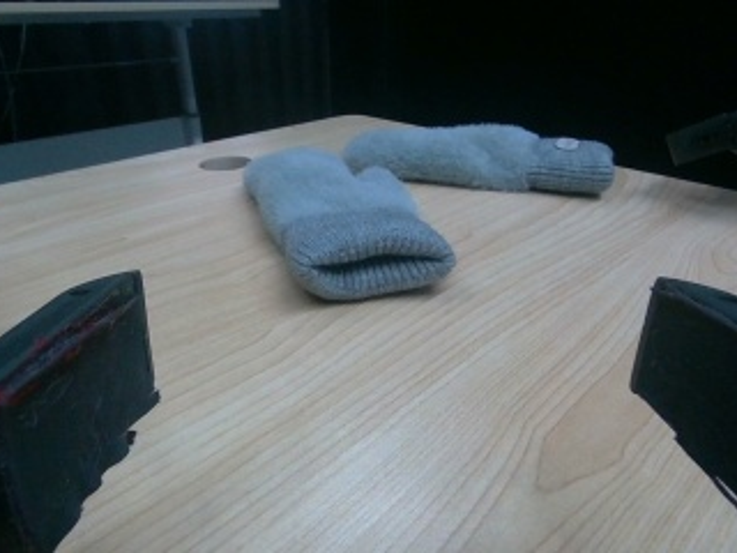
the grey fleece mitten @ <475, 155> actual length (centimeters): 21
